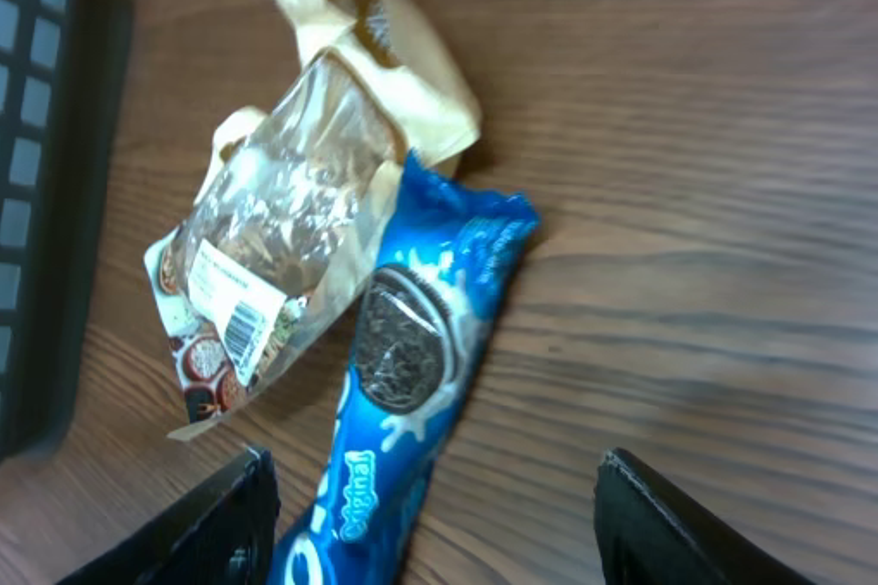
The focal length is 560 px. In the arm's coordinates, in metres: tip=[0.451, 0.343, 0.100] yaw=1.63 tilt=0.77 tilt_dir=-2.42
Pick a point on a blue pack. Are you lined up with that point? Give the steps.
Blue pack: at (459, 230)
Where the gripper would land if it went straight down: (598, 420)
Error right in the image ≈ -0.032 m
Error up in the image ≈ 0.061 m
Image right, in the arm's axes = (cos(yaw), sin(yaw)) = (cos(1.63), sin(1.63)) = (-0.059, 0.998)
Image up, in the arm's axes = (-sin(yaw), cos(yaw)) = (-0.998, -0.059)
Move = error right · image right + error up · image up = -0.032 · (-0.059, 0.998) + 0.061 · (-0.998, -0.059) = (-0.059, -0.036) m
New position = tip + move = (0.451, 0.343) + (-0.059, -0.036) = (0.392, 0.307) m
Length of the move = √((-0.059)² + (-0.036)²) = 0.069 m
Lined up (within 0.02 m)? 0.069 ≥ 0.02, so no
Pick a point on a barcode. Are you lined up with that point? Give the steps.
Barcode: at (249, 323)
Where the gripper would land if it went straight down: (598, 420)
Error right in the image ≈ -0.118 m
Error up in the image ≈ 0.033 m
Image right, in the arm's axes = (cos(yaw), sin(yaw)) = (cos(1.63), sin(1.63)) = (-0.059, 0.998)
Image up, in the arm's axes = (-sin(yaw), cos(yaw)) = (-0.998, -0.059)
Move = error right · image right + error up · image up = -0.118 · (-0.059, 0.998) + 0.033 · (-0.998, -0.059) = (-0.026, -0.120) m
New position = tip + move = (0.451, 0.343) + (-0.026, -0.120) = (0.425, 0.223) m
Length of the move = √((-0.026)² + (-0.120)²) = 0.123 m
Lined up (within 0.02 m)? 0.123 ≥ 0.02, so no
